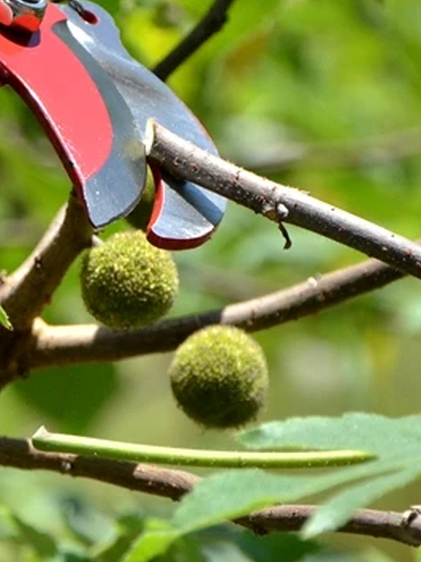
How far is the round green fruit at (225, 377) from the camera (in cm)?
91.2
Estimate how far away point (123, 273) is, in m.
0.901
